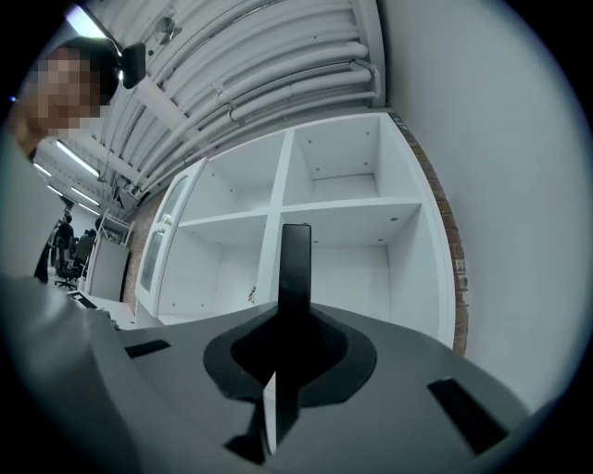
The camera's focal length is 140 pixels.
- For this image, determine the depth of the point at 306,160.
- Approx. 486 millimetres.
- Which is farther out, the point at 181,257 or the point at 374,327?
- The point at 181,257.
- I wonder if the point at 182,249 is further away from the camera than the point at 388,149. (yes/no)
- Yes.
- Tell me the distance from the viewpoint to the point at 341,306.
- Approx. 380 millimetres.
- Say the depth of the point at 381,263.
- Approx. 389 millimetres.
